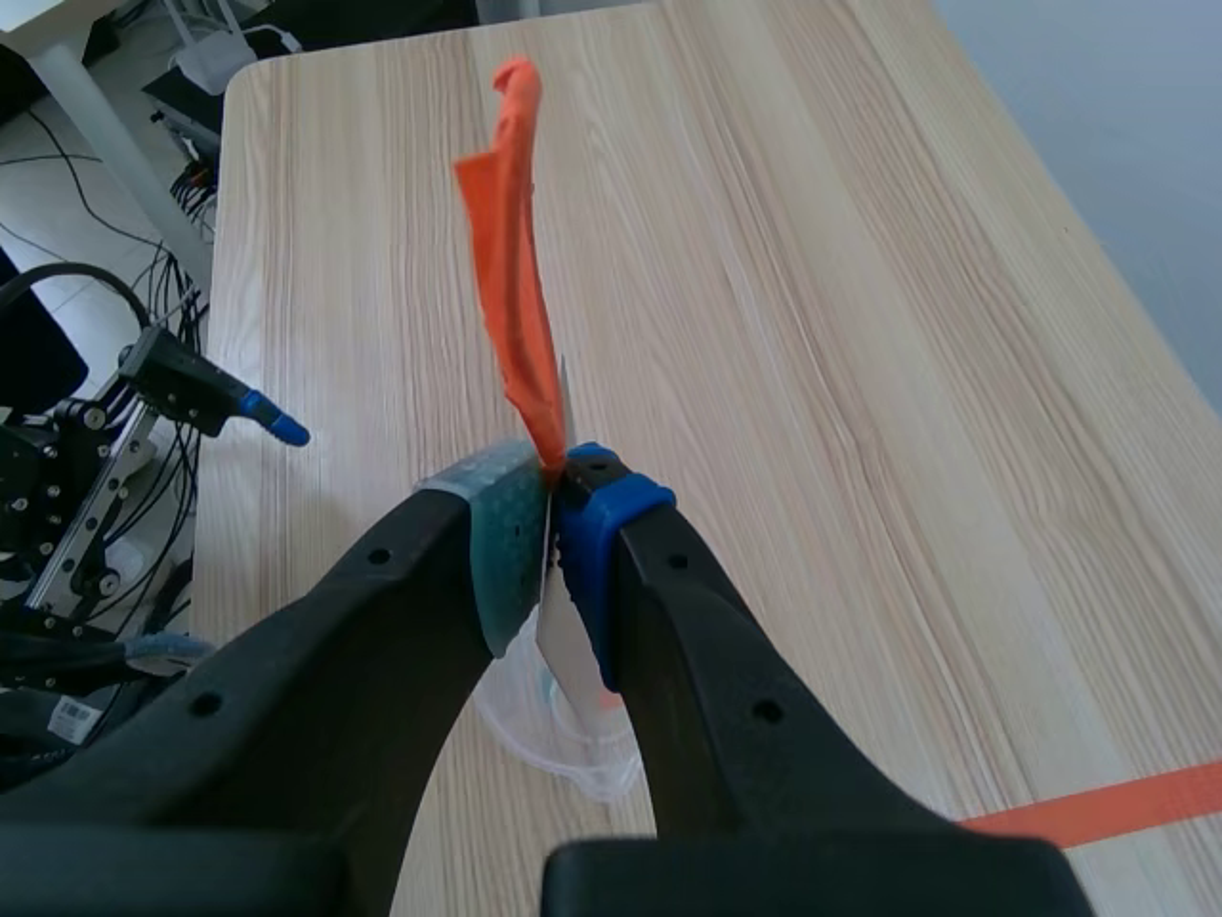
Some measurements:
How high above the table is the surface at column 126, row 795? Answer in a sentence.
Relative to the table, the height of the surface at column 126, row 795 is 13.1 inches.
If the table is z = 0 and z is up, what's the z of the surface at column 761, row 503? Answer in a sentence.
Relative to the table, the height of the surface at column 761, row 503 is 0.0 inches.
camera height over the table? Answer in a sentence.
The lens's height over the table is 15.4 inches.
